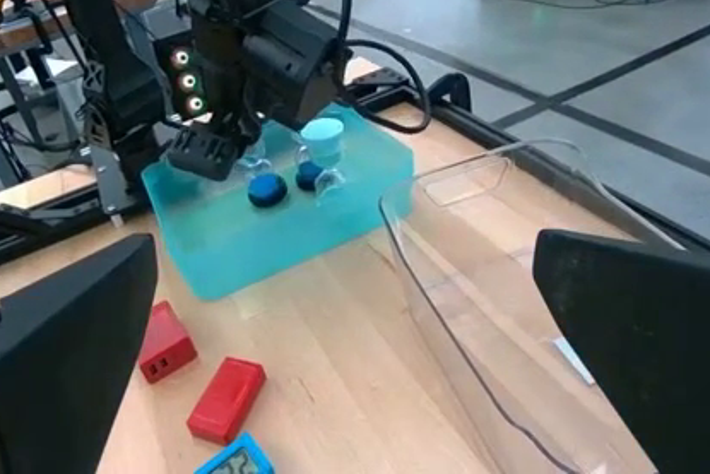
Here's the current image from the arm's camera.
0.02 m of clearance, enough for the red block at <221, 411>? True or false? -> False
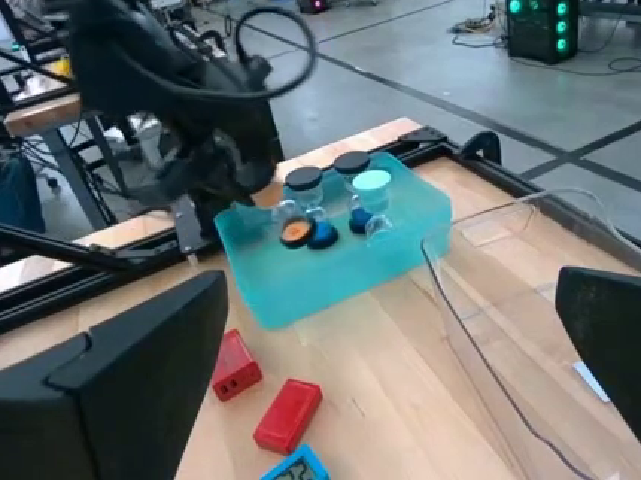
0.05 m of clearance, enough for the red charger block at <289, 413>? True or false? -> True
